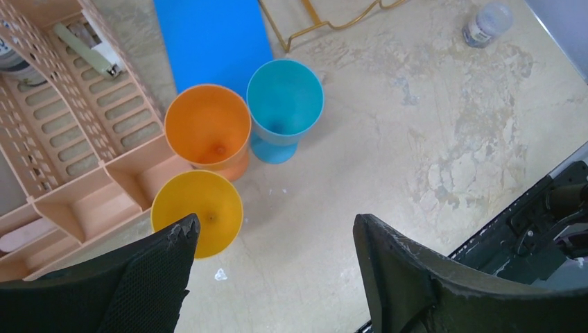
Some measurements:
Distance of the blue board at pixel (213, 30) from the gripper fingertips, in centimetres? -> 42.7
Checking: how far is the rack at pixel (102, 171) from my camera right now, in centimetres? -> 35.3
Looking at the image, how far left or right of the fingertips is the rack at pixel (102, 171), in centimetres? Use signs: + is right. -> -22.6
